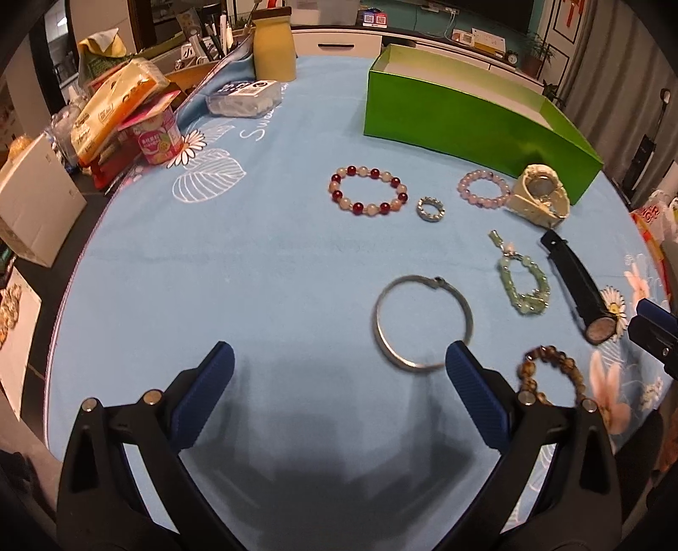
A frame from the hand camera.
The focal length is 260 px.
**Question:** ok so the surface at (318,49) and the surface at (359,371), which one is further away from the camera in this shot
**Answer:** surface at (318,49)

**Question:** From the camera's point of view, is the surface at (248,285) or the surface at (443,463) farther away?
**Answer:** surface at (248,285)

**Question:** What's the z-distance of the surface at (212,457) from the camera (cm)? Digits only.
**Answer:** 9.8

**Question:** Between the surface at (362,47) and the surface at (509,151), which is nearer the lens?
**Answer:** surface at (509,151)

